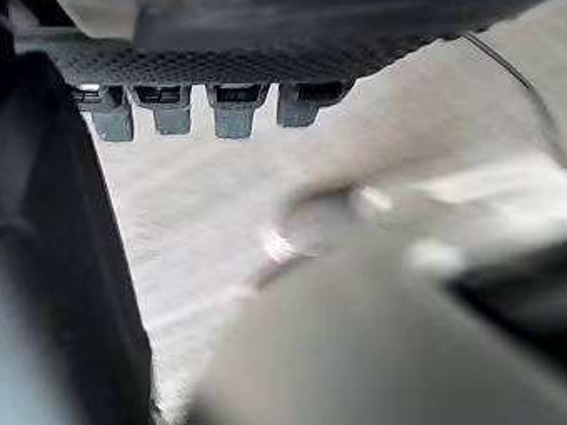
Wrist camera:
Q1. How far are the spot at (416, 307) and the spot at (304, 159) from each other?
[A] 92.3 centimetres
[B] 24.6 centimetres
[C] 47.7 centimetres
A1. C

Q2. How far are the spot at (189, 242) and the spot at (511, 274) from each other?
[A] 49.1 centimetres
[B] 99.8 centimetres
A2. A

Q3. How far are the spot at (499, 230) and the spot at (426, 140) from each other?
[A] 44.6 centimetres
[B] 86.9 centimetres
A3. A

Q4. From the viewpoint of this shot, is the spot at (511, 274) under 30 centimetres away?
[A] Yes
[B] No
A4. A

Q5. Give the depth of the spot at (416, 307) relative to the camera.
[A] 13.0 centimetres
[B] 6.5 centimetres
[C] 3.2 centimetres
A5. A

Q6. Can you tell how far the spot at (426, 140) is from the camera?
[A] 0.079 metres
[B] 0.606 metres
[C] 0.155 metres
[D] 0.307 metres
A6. B

